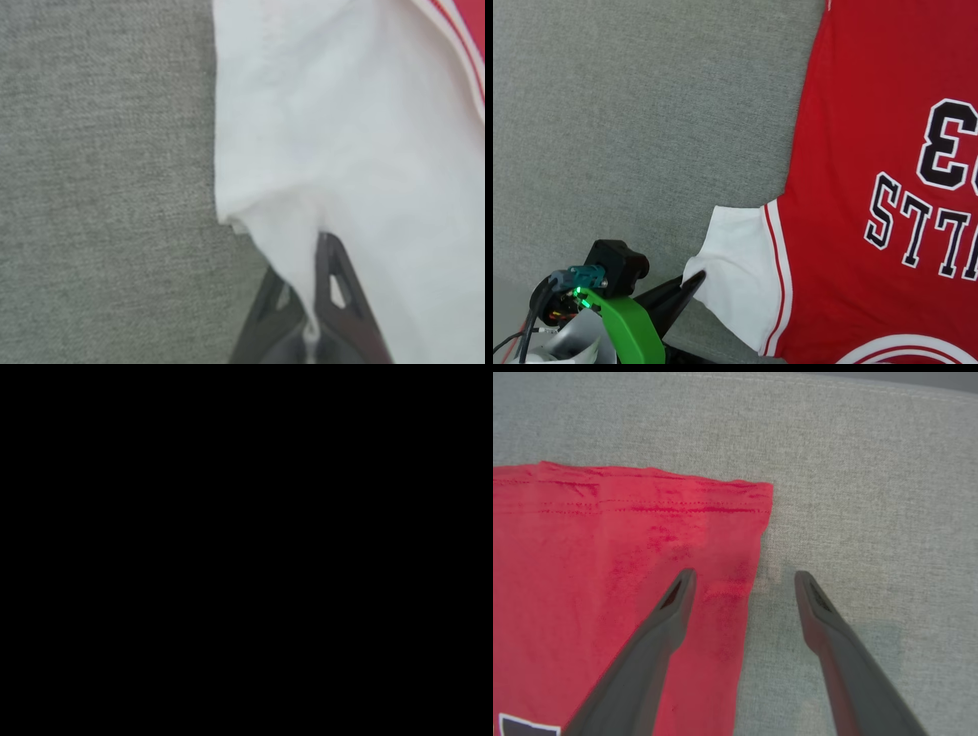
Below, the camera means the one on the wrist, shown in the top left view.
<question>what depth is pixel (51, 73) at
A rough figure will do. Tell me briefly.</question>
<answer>Depth: 129 mm.</answer>
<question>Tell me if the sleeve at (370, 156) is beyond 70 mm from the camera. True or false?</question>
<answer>True.</answer>
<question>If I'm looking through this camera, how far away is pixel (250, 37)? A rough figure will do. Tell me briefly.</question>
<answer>Pixel (250, 37) sits about 125 mm away.</answer>
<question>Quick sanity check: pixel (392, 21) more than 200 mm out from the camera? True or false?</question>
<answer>False.</answer>
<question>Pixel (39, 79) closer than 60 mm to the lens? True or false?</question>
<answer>False.</answer>
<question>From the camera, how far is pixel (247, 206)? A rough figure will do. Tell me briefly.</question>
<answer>The depth is 130 mm.</answer>
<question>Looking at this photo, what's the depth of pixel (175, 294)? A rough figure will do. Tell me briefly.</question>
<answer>137 mm or so.</answer>
